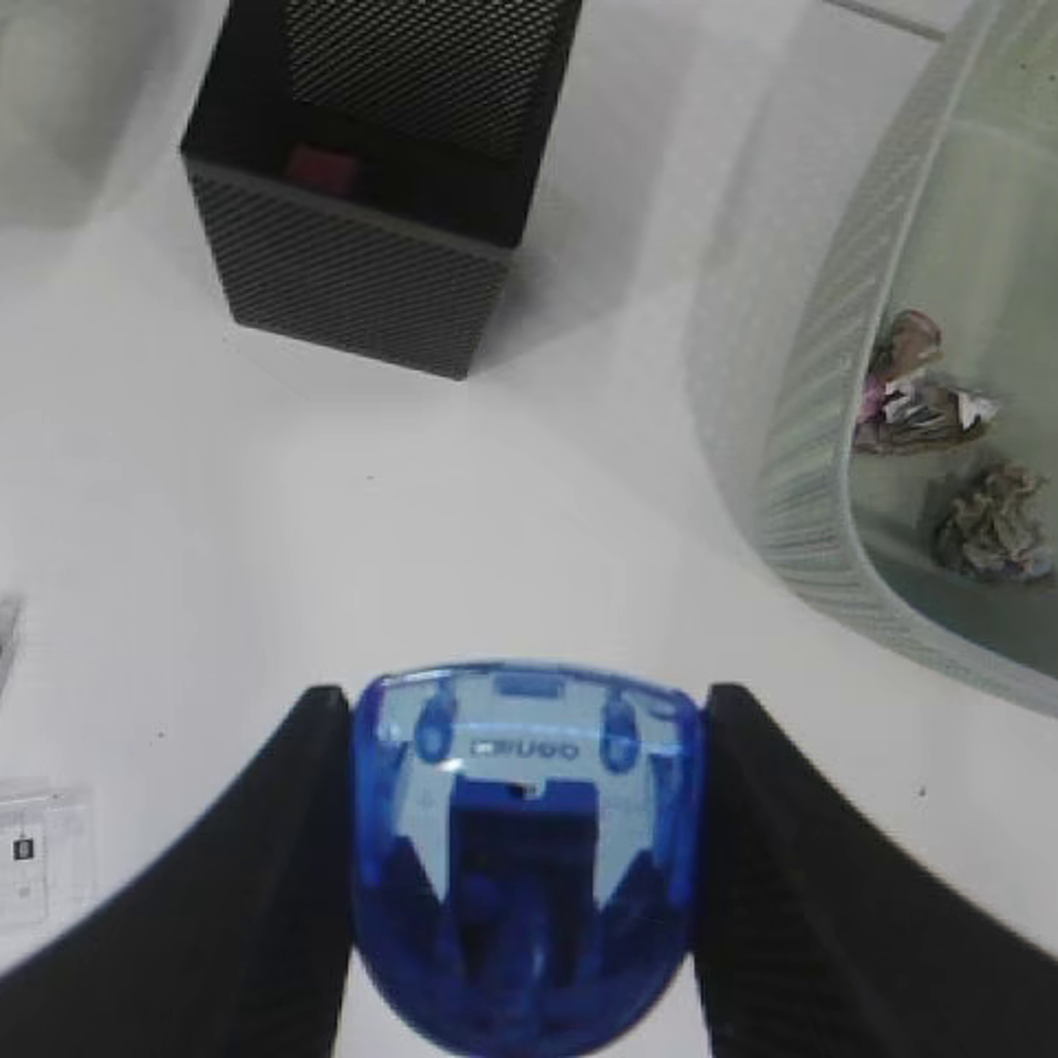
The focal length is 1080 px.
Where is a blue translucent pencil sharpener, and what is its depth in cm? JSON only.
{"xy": [530, 794], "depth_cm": 9.9}
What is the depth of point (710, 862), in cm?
10.0
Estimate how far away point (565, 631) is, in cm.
32.2
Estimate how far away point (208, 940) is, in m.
0.072
